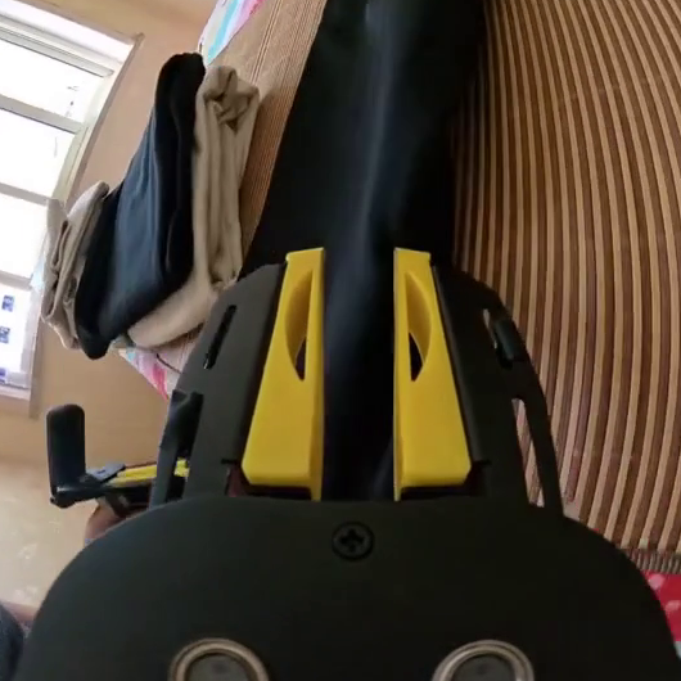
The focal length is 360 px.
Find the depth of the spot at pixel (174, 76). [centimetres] Looks like 32.2 centimetres.
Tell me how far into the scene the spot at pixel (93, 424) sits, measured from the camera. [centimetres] 150.4 centimetres from the camera.
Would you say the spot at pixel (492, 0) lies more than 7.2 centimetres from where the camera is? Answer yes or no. Yes
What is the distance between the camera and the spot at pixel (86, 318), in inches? 21.0 inches or so.
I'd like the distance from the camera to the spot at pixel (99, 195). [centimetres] It's 55.8 centimetres away.
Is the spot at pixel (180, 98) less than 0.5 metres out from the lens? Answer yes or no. Yes
